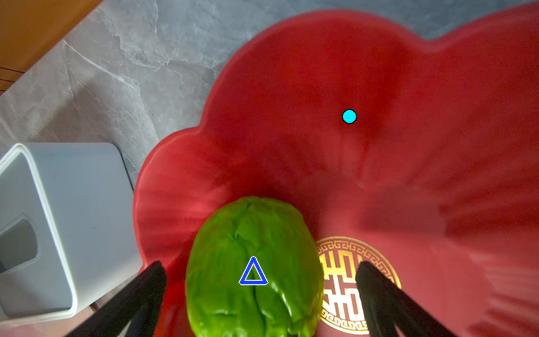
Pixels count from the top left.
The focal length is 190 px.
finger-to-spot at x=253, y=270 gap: 2cm.
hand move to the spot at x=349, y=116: 4cm to the right, 7cm up, 3cm forward.
